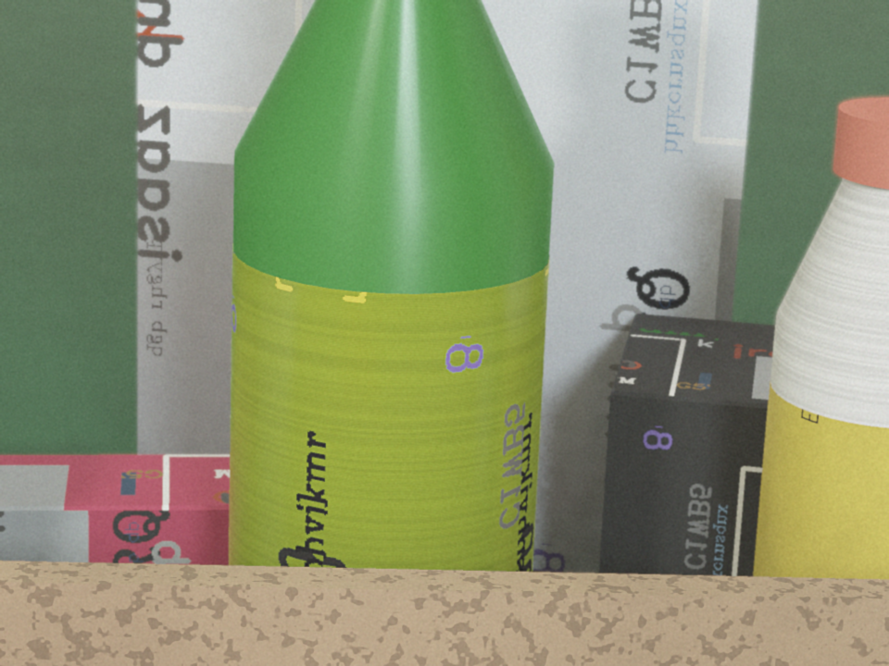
Query: Is it the surface at column 15, row 108 or the surface at column 340, row 196 that's farther from the camera?
Result: The surface at column 15, row 108
Query: Report the depth value at the surface at column 518, row 366.
Result: Approx. 17.7 in
Query: depth of the surface at column 156, row 108
Result: Approx. 22.7 in
